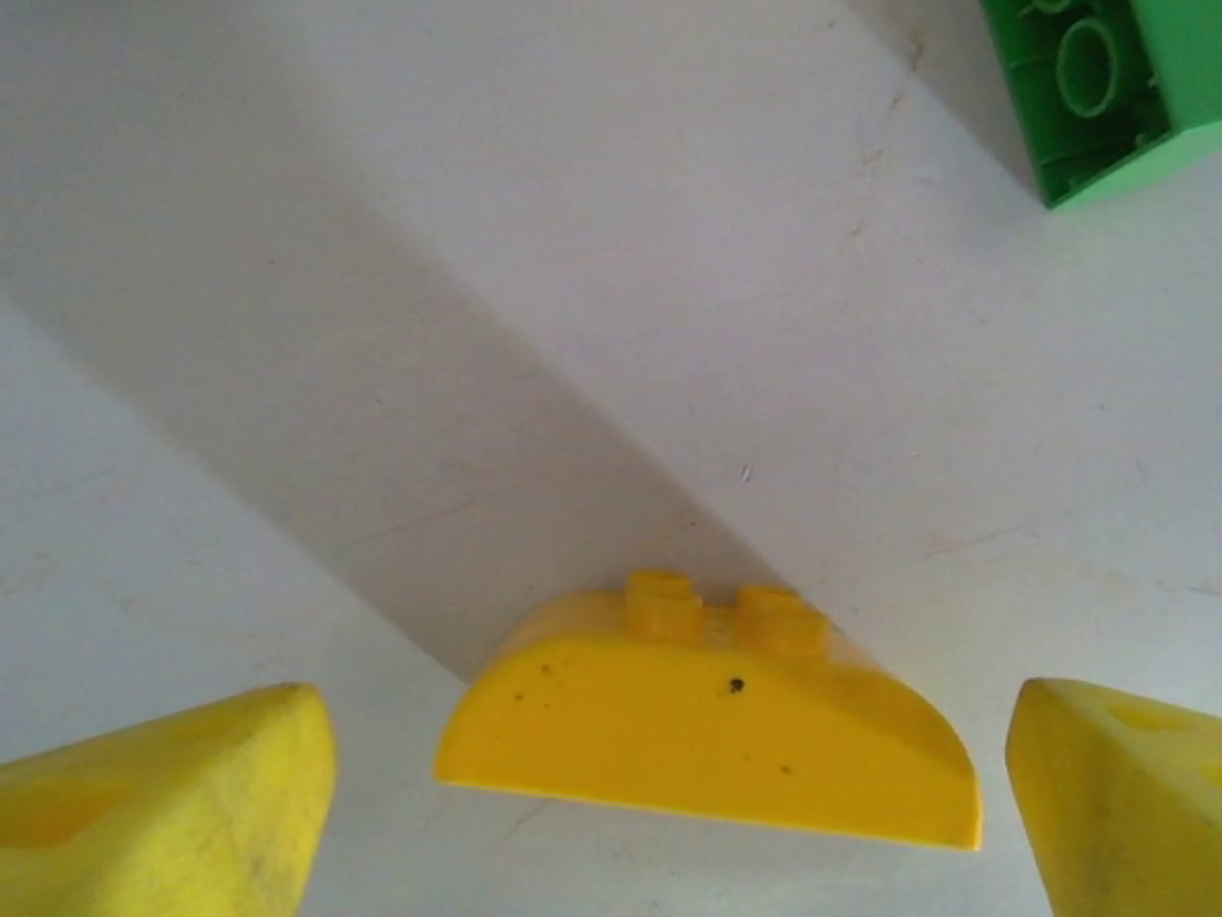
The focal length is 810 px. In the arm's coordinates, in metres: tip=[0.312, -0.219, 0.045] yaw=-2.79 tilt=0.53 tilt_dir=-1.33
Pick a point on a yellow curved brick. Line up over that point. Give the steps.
Yellow curved brick: at (709, 725)
Where the gripper would land: (669, 724)
Error right in the picture ≈ 0.004 m
Error up in the picture ≈ 0.001 m
Picture right, in the arm's axes = (cos(yaw), sin(yaw)) = (cos(-2.79), sin(-2.79)) = (-0.939, -0.344)
Picture up, in the arm's axes = (-sin(yaw), cos(yaw)) = (0.344, -0.939)
Move = error right * picture right + error up * picture up = 0.004 * (-0.939, -0.344) + 0.001 * (0.344, -0.939) = (-0.003, -0.002) m
Goal = tip + move = (0.312, -0.219) + (-0.003, -0.002) = (0.309, -0.221) m
Distance to move = sqrt((-0.003)^2 + (-0.002)^2) = 0.004 m
Lined up before the move (within 0.02 m)? 0.004 < 0.02, so yes
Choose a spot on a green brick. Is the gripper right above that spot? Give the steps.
Green brick: at (1147, 48)
Where the gripper would land: (669, 724)
Error right in the picture ≈ 0.059 m
Error up in the picture ≈ 0.080 m
Picture right, in the arm's axes = (cos(yaw), sin(yaw)) = (cos(-2.79), sin(-2.79)) = (-0.939, -0.344)
Picture up, in the arm's axes = (-sin(yaw), cos(yaw)) = (0.344, -0.939)
Move = error right * picture right + error up * picture up = 0.059 * (-0.939, -0.344) + 0.080 * (0.344, -0.939) = (-0.028, -0.095) m
Goal = tip + move = (0.312, -0.219) + (-0.028, -0.095) = (0.284, -0.314) m
Distance to move = sqrt((-0.028)^2 + (-0.095)^2) = 0.099 m
Lined up (within 0.02 m)? 0.099 >= 0.02, so no
